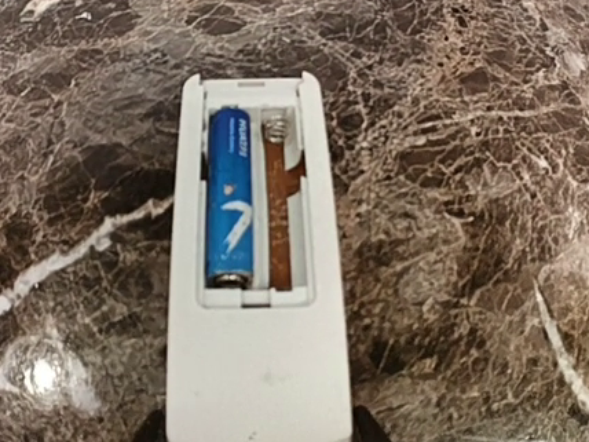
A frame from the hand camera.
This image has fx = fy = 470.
Q: Towing the remote seen at (259, 400) and the spring seen at (278, 130) away from the lens together, is the spring seen at (278, 130) the trailing one?
A: no
Q: Is the sign of range_to(the remote seen at (259, 400)) minus range_to(the spring seen at (278, 130)) positive or negative?
A: negative
